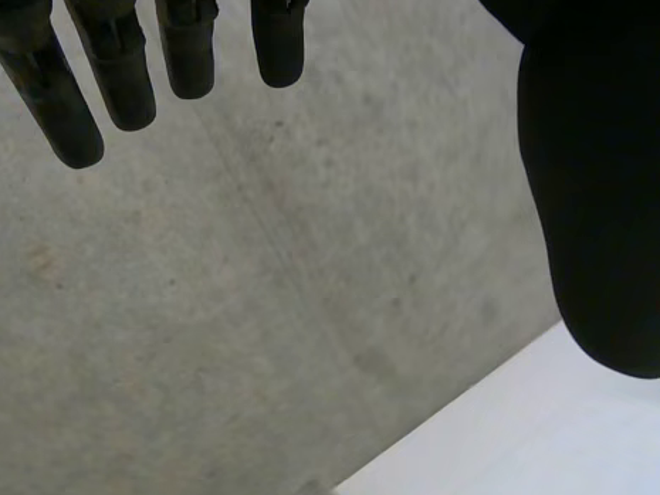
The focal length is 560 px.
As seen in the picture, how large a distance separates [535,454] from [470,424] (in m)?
0.13

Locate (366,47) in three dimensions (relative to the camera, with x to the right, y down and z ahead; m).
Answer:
(0.047, -0.265, 0.759)

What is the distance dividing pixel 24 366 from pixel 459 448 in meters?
0.48

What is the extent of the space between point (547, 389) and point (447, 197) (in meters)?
0.28

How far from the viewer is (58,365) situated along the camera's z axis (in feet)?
1.92

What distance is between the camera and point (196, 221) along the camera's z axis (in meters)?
0.66

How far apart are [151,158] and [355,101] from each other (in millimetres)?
275

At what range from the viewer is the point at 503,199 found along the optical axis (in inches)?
31.68

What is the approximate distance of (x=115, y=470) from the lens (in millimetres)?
592

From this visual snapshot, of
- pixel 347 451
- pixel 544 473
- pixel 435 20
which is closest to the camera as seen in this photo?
pixel 544 473

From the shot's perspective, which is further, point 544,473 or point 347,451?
point 347,451

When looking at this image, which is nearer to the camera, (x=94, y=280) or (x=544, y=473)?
(x=544, y=473)

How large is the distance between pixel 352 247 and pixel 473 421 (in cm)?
25.6

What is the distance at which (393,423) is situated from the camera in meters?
0.71

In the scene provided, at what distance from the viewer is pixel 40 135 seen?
60.7 cm

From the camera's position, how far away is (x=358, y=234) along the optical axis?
28.53 inches

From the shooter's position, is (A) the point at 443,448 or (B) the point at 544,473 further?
(A) the point at 443,448

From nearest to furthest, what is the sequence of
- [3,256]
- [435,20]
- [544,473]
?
[544,473] → [3,256] → [435,20]

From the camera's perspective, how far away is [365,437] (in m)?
0.70

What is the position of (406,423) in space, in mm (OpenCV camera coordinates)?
(98, 228, 717)

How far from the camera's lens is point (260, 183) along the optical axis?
0.69 m

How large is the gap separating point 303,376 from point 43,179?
37.7cm

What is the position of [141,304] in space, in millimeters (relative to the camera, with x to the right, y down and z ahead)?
(-217, 65, 623)
